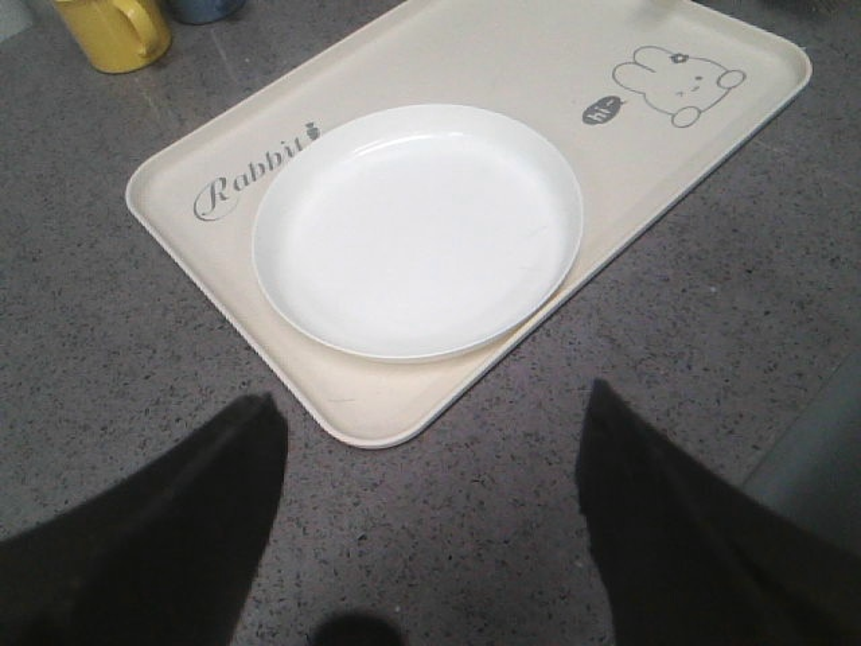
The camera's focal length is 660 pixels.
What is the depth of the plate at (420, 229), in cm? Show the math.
Actual span ≈ 18.2 cm
Opposite edges: (253, 233), (581, 233)
Span in pixels = 581 - 253 = 328 px
Depth = focal length * actual span / span in pixels = 660 * 18.2 / 328 = 36.6 cm
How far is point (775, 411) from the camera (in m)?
0.301
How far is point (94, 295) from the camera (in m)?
0.387
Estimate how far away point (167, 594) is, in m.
0.079
